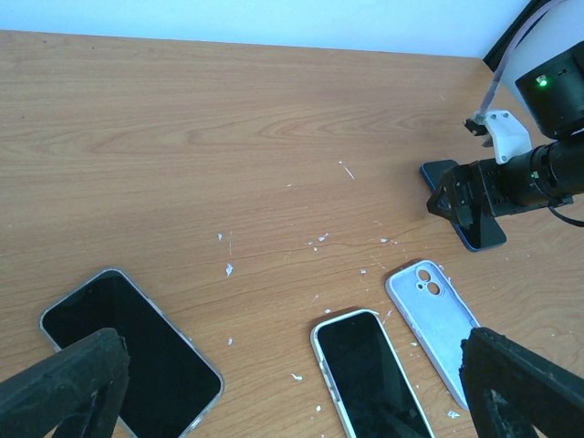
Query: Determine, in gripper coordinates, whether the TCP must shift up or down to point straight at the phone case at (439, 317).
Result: Move the gripper down.
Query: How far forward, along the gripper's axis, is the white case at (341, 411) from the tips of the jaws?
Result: 13.9 centimeters or so.
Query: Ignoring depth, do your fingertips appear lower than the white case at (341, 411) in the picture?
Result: No.
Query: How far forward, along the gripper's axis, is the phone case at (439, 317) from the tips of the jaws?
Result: 24.3 centimeters or so.
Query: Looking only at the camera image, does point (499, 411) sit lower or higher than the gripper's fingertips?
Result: Point (499, 411) is lower in the camera image.
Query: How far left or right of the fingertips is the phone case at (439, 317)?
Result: Around 16.3 centimeters right.
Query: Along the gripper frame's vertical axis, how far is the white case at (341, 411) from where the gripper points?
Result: Shift 20.8 centimeters down.
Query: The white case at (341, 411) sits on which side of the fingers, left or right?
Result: Right, no doubt.
